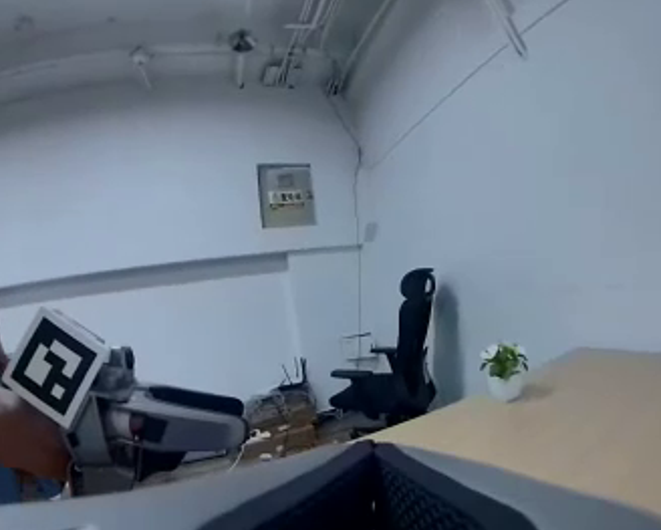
The z-distance from the camera to the point at (641, 341) is 0.68 metres.
Along the camera's viewing axis, the point at (273, 414) is 2.01 metres out.
From the camera's viewpoint, the farther of the point at (339, 91) and the point at (395, 182) is the point at (339, 91).
The point at (226, 281) lies at a distance from the point at (414, 265) of about 1.39 metres.
The z-distance from the camera to the point at (238, 387) is 2.24 metres.
The depth at the point at (414, 265) is 1.98 metres.
In camera coordinates, the point at (226, 281) has a depth of 2.30 metres.
